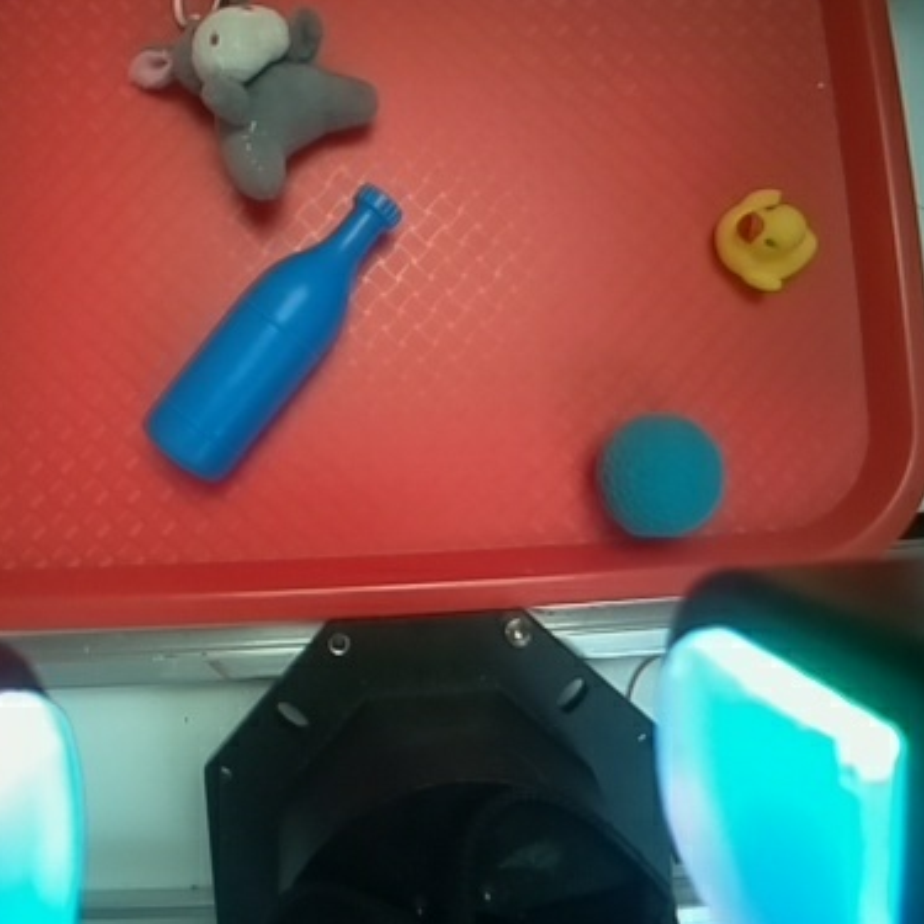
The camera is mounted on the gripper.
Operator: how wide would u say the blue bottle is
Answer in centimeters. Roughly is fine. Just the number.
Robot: 3
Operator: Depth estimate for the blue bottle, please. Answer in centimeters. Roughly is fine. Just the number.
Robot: 26
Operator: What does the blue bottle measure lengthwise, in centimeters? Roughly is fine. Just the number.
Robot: 11
